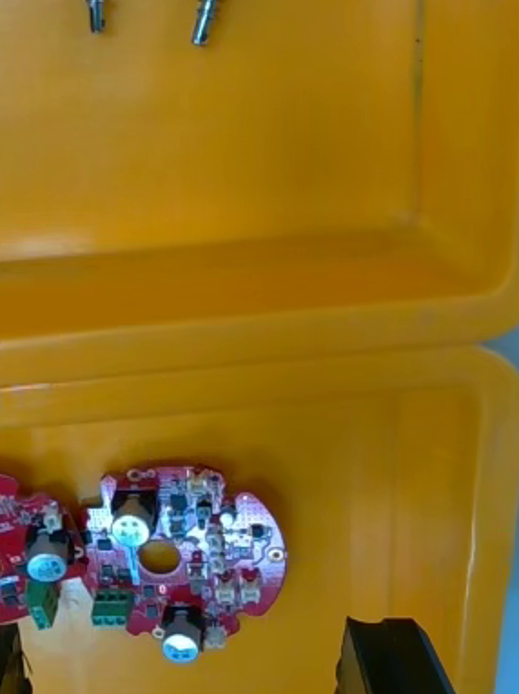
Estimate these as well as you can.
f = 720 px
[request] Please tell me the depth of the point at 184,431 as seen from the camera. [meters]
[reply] 0.294 meters, roughly.
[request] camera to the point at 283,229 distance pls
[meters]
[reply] I'd estimate 0.267 meters.
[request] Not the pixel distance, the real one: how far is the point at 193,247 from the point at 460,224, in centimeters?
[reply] Around 9.3 centimeters.
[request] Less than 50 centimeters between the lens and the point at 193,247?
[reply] yes
